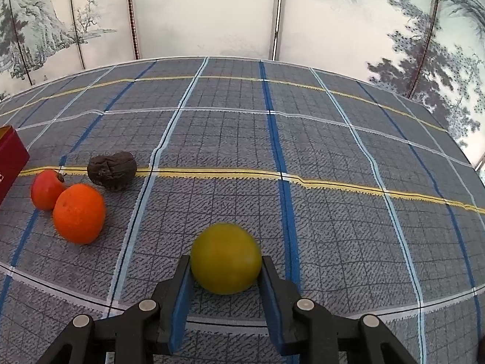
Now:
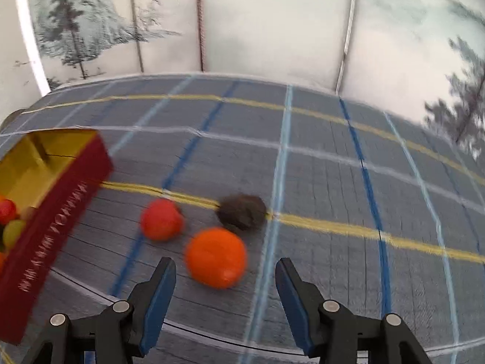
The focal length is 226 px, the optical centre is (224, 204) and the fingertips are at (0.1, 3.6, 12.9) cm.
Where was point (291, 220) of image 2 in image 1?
[168, 172]
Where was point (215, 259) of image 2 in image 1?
[67, 212]
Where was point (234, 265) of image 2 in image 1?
[85, 216]
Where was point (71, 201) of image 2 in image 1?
out of view
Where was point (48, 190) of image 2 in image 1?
out of view
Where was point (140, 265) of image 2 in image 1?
[33, 235]
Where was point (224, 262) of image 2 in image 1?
[75, 213]
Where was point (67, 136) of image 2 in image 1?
out of view
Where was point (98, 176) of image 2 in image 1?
[16, 167]
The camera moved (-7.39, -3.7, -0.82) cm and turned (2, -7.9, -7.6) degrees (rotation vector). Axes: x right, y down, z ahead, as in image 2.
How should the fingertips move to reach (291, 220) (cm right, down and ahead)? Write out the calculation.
In image 1: (168, 172)
Lens distortion: small
Corrected for the turn = (168, 172) rotated by (-2, 7.9, 7.6) degrees = (204, 176)
Parallax in x = 204 - 291 = -87 px
Pixels from centre = 204 - 224 = -20 px
Depth = (focal length · move right - pixels from centre · move ahead) / parallax = (226 · (-7.39) - (-20) · (-0.82)) / (-87) = (-1670.14 - 16.4) / (-87) = -1686.54 / (-87) = 19.4 cm
Right of the camera ≈ 5.9 cm
Down from the camera ≈ 1.4 cm
From the fingertips = (right, down, depth) - fingertips = (5.9, 1.4, 19.4) - (0.1, 3.6, 12.9) = (5.8, -2.2, 6.5) cm
Would closing now pinch that exact spot? no
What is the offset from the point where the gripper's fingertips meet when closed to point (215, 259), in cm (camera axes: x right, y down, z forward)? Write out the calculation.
In image 1: (67, 212)
Lens distortion: too large to triangulate
Depth by eye ≈ 13.6 cm
Right of the camera = (x - centre x) · depth / focal length = (215 - 224) · 13.6 / 226 = -0.5 cm
Down from the camera = (y - centre y) · depth / focal length = (259 - 204) · 13.6 / 226 = 3.3 cm
From the fingertips = (right, down, depth) - fingertips = (-0.5, 3.3, 13.6) - (0.1, 3.6, 12.9) = (-0.6, -0.3, 0.7) cm
Would closing now pinch that exact spot? maybe
